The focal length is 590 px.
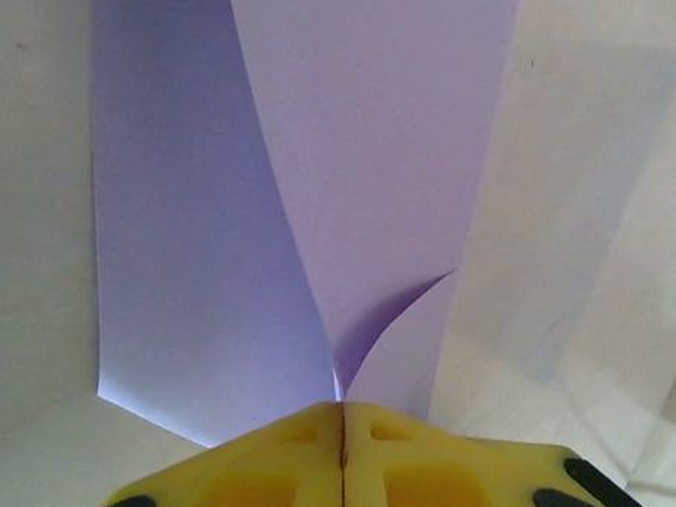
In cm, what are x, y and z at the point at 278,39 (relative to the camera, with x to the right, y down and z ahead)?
(-0.9, -3.3, 8.9)

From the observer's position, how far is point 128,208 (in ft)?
0.27

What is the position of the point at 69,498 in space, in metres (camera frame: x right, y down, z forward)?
(-0.044, 0.040, 0.098)

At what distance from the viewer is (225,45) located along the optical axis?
80 millimetres

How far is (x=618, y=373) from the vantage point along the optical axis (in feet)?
1.23

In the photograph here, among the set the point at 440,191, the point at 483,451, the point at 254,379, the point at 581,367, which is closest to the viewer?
the point at 483,451

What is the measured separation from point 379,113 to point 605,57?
105mm

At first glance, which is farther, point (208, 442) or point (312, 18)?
point (208, 442)

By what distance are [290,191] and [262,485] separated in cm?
5.0

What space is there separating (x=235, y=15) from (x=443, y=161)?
0.219ft

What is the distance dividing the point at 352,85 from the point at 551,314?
16.4 cm

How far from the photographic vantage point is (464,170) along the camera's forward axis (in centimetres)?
14.4

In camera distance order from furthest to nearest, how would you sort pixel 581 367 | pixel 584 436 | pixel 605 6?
pixel 584 436 > pixel 581 367 > pixel 605 6

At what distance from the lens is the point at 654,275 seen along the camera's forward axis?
1.118ft

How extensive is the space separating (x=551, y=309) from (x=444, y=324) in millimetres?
82

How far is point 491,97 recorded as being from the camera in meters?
0.14

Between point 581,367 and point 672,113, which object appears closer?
point 672,113

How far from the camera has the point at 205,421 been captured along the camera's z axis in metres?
0.11

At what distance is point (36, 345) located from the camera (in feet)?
0.27

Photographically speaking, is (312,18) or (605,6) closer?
(312,18)

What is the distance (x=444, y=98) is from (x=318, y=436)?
7.8 centimetres

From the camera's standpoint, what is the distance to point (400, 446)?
0.08m

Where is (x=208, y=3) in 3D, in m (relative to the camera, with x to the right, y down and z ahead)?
(-0.017, -0.034, 0.077)
